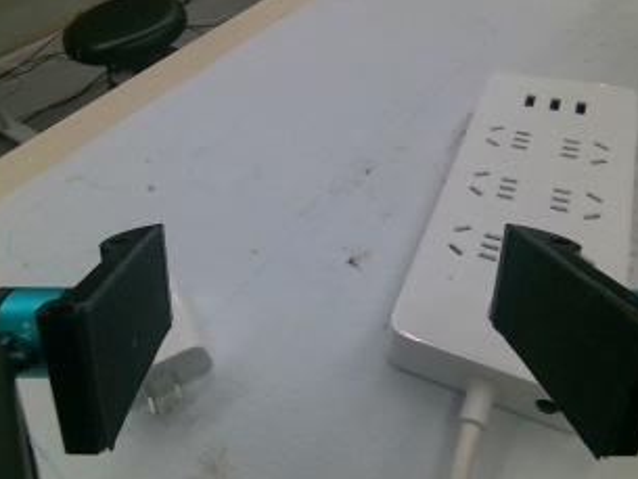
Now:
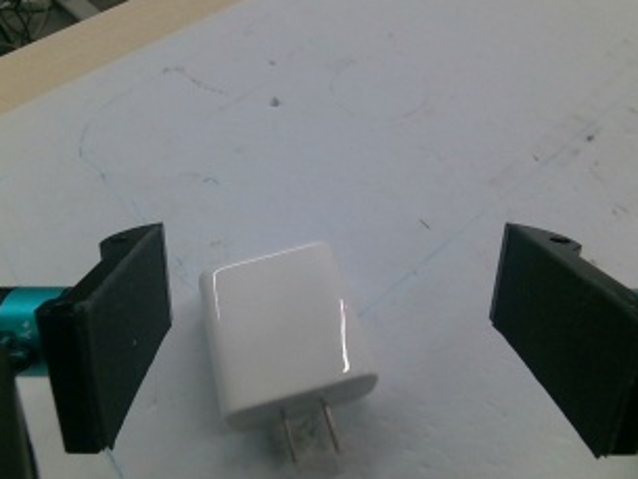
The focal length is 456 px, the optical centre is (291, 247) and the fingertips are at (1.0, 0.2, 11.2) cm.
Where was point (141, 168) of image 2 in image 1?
[54, 253]
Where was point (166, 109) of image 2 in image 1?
[71, 209]
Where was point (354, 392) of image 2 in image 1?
[194, 365]
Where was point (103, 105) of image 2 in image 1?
[25, 216]
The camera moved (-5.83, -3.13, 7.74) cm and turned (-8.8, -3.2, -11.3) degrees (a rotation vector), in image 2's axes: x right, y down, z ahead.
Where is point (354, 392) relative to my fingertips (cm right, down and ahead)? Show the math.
Same point in image 1: (194, 365)
Lens distortion: small
With the camera's turn undone = (194, 365) rotated by (8.8, 3.2, 11.3) degrees = (209, 274)
Disparity in x = 209 − 354 = -145 px
Pixels from centre = 209 − 291 = -82 px
Depth = (focal length × move right − pixels from centre × move ahead) / disparity = (456 × (-5.83) − (-82) × 7.74) / (-145) = (-2658.48 − (-634.68)) / (-145) = -2023.8 / (-145) = 14.0 cm
Right of the camera = (x − centre x) × depth / focal length = (354 − 291) × 14.0 / 456 = 1.9 cm
Down from the camera = (y − centre y) × depth / focal length = (392 − 247) × 14.0 / 456 = 4.5 cm
Offset = (right, down, depth) − fingertips = (1.9, 4.5, 14.0) − (1.0, 0.2, 11.2) = (0.9, 4.3, 2.8) cm
Would the fingertips close on that exact spot? no
